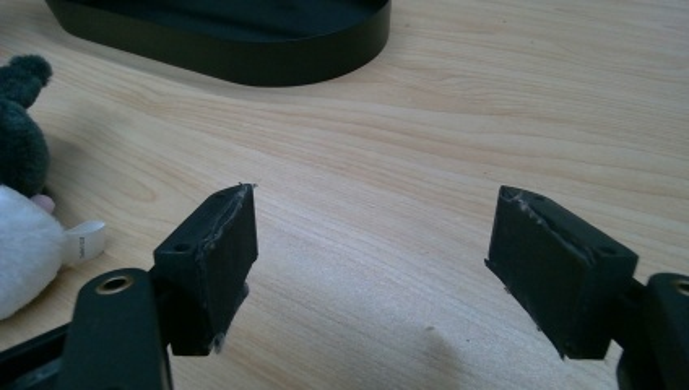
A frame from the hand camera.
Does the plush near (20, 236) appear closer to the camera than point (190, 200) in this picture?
yes
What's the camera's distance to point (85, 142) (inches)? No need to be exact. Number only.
8
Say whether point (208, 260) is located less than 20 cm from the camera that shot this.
yes
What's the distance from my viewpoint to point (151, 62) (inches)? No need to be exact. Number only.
10
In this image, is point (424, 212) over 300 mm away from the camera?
no
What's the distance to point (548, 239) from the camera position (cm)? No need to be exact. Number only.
7
